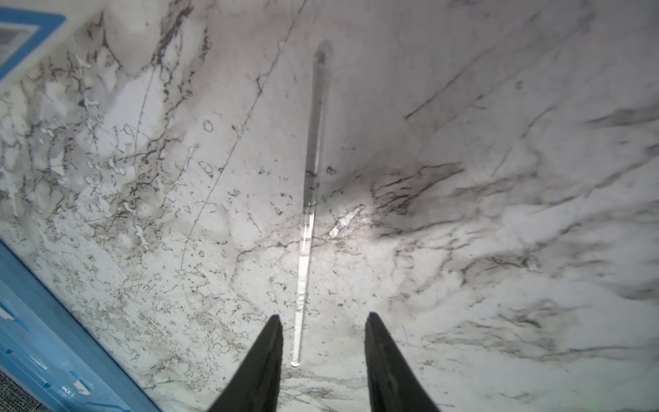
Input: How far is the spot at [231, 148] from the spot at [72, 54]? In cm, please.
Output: Roughly 9.4 centimeters.
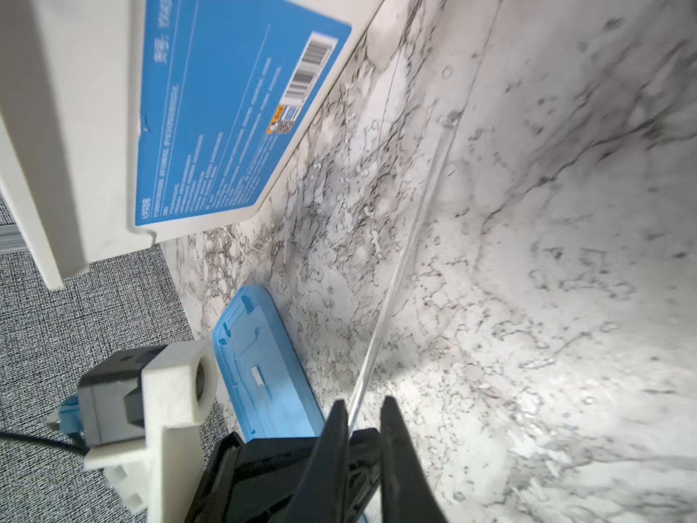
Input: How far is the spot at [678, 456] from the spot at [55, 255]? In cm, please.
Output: Roughly 36.7 centimeters.
